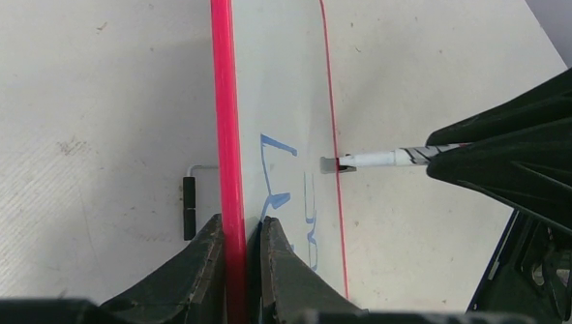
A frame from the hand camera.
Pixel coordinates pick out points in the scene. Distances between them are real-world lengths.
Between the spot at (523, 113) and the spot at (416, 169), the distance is 301 millimetres.
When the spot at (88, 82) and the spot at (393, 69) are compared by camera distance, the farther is the spot at (393, 69).
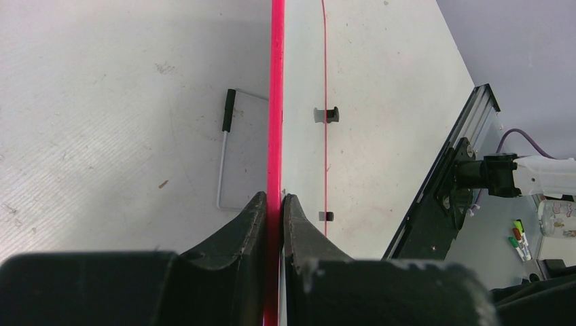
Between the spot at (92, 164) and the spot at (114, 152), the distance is 23 millimetres.
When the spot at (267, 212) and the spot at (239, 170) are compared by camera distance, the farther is the spot at (239, 170).
